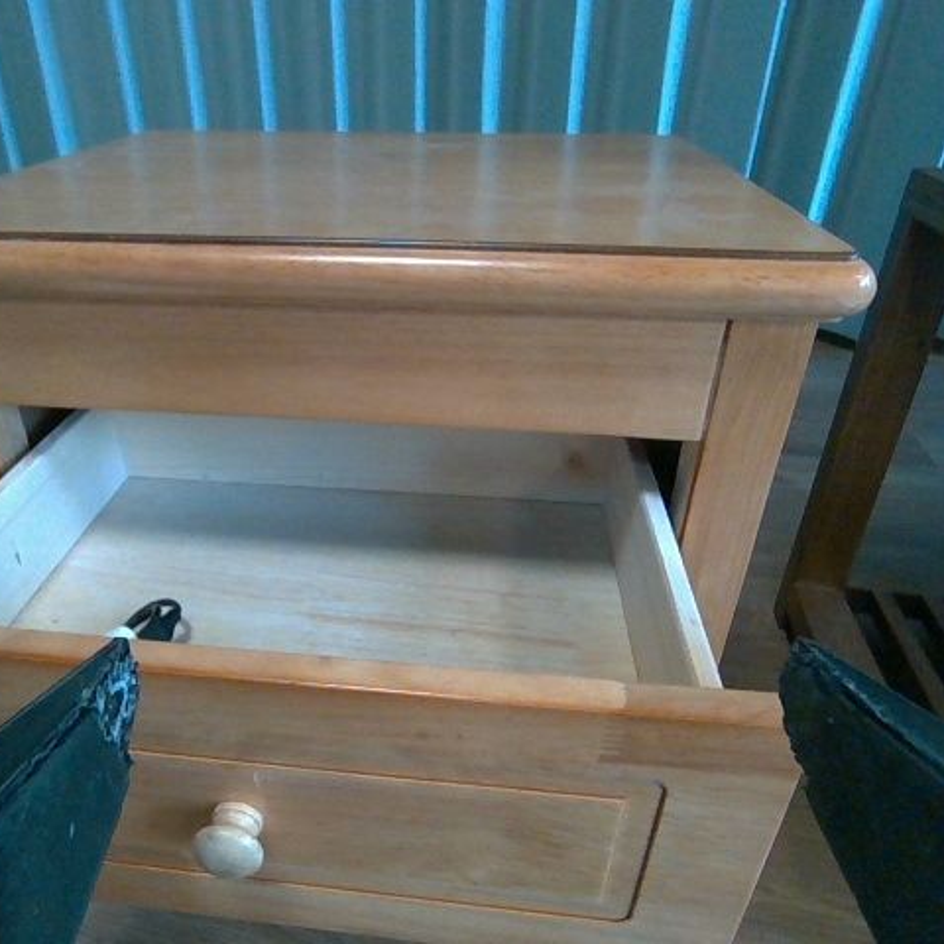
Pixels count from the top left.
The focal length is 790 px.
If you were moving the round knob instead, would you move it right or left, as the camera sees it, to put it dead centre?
right

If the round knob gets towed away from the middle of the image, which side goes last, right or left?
right

